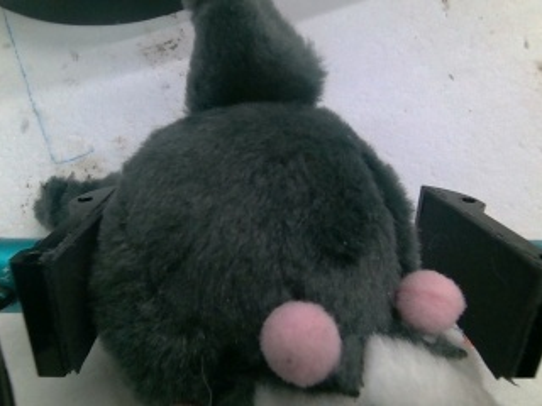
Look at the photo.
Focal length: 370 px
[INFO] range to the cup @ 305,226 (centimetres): not found
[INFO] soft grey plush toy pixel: 251,254
